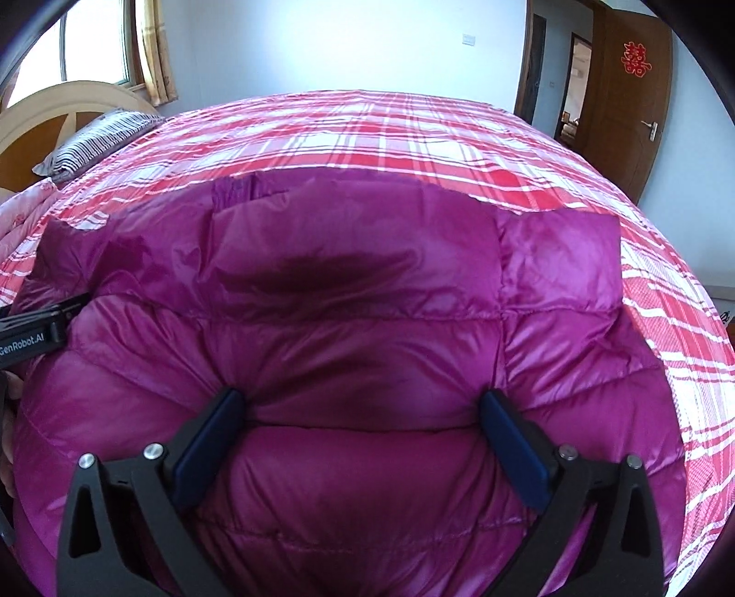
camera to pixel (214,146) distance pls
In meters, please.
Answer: about 0.372 meters
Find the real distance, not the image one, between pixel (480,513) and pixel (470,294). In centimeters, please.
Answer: about 8.4 centimeters
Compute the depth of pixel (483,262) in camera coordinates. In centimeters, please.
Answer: about 10.9 centimeters
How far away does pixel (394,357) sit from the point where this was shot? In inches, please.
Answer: about 4.0 inches
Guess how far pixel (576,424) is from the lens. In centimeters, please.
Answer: about 8.4 centimeters
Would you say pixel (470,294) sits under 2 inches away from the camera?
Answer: no
